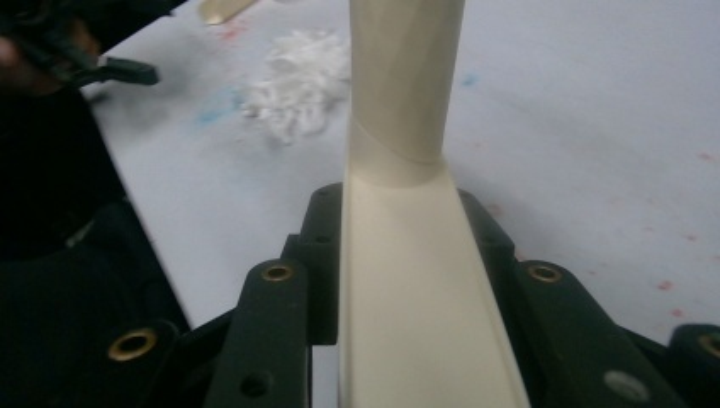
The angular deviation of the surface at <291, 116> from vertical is 86 degrees.
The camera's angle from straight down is 40 degrees.
